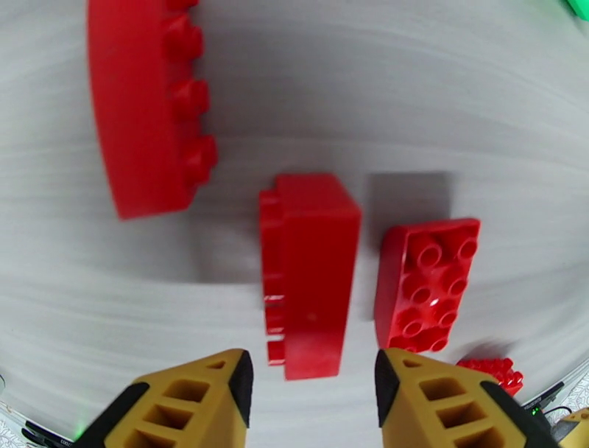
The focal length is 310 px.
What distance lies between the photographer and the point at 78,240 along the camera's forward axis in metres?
0.09

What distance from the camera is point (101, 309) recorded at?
10.8cm

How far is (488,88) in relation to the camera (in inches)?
3.69

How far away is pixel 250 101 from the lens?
0.09 m

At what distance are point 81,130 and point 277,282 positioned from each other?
8.2 centimetres

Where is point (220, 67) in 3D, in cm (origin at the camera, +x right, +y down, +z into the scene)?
(-2.4, -4.4, 8.0)

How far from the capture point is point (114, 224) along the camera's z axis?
3.70 inches

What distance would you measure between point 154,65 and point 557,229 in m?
0.20

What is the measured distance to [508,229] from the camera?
123mm

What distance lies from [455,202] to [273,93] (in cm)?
7.9

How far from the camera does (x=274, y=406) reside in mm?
149

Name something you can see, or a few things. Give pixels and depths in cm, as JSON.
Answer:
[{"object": "long brick", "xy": [147, 110], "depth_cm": 5.4}, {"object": "stud-up brick", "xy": [427, 284], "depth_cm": 9.7}]

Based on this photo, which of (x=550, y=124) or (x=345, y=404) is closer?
(x=550, y=124)

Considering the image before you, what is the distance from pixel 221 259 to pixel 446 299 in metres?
0.09

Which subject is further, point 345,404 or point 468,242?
point 345,404

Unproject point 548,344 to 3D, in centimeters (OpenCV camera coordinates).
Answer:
(23.0, 11.9, 19.7)

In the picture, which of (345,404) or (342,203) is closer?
(342,203)

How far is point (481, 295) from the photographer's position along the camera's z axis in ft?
0.45
